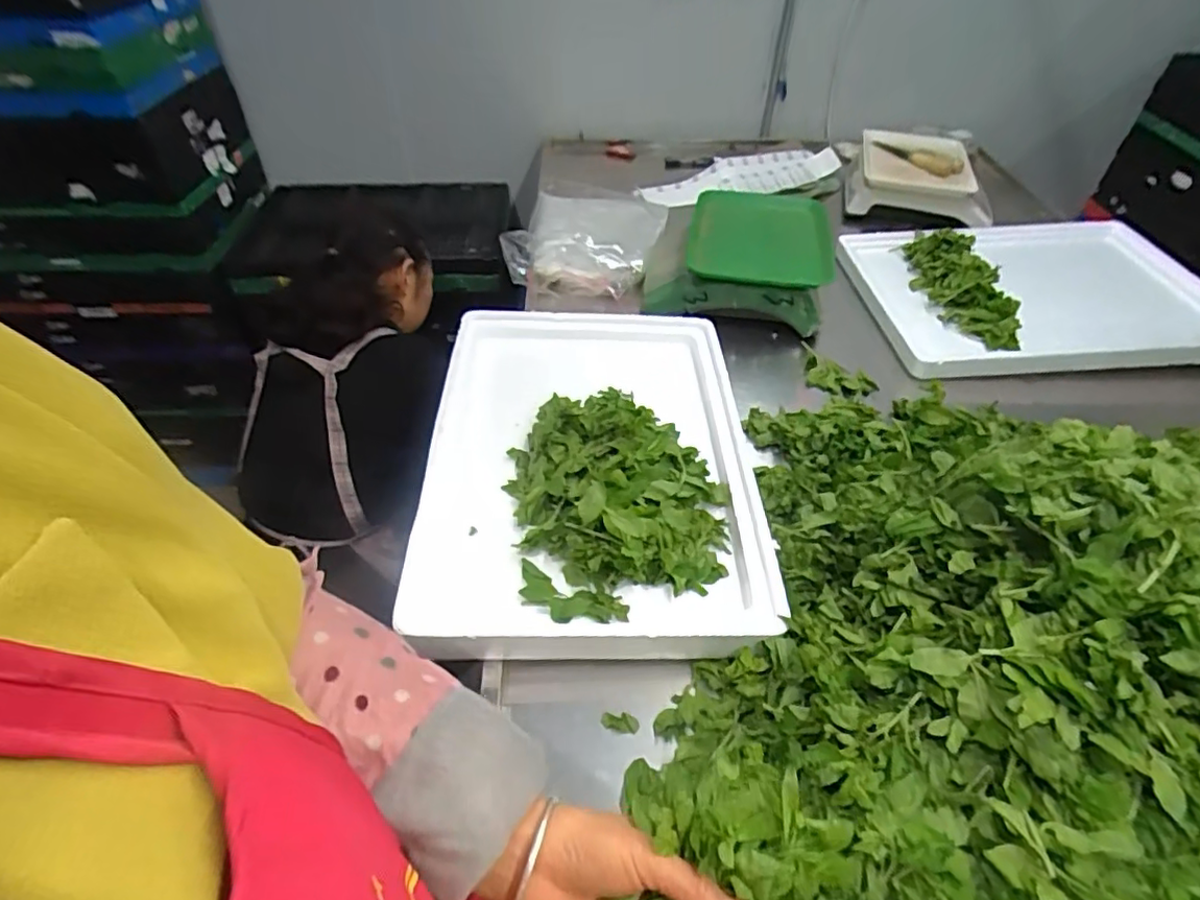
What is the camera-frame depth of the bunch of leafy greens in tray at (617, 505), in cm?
68.1
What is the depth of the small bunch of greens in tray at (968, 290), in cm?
103.3
